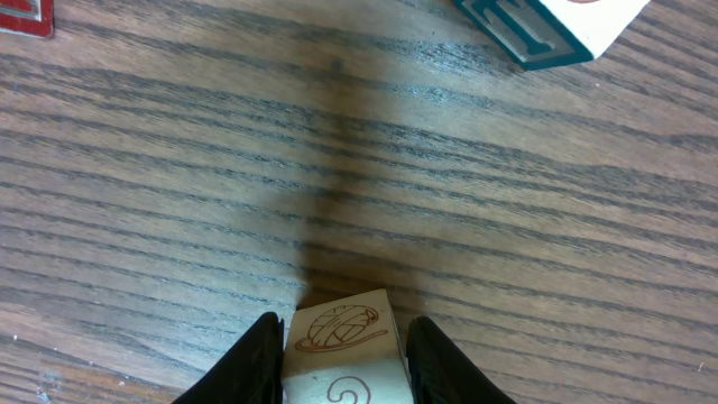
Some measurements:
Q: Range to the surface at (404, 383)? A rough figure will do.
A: 8 cm
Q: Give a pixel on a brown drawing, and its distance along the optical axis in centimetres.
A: (340, 326), 10 cm
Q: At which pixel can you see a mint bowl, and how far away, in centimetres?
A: can't see any mint bowl
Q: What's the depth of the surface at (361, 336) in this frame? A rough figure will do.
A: 9 cm
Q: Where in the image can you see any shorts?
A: no shorts visible
